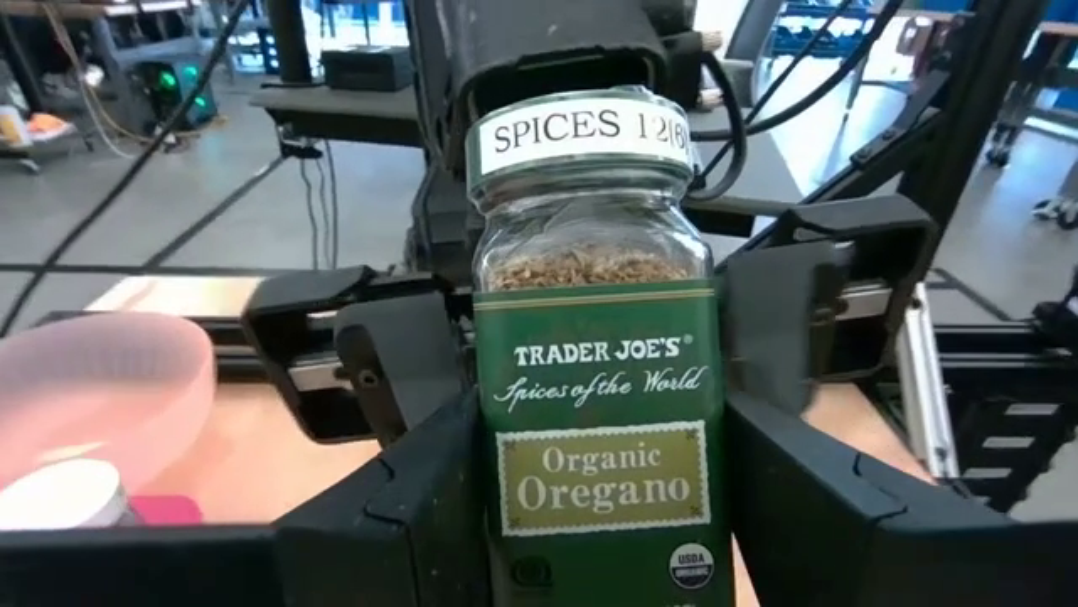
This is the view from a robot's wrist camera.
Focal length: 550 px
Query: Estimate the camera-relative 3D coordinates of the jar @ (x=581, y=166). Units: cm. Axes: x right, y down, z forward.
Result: 0.6, -2.2, 8.6
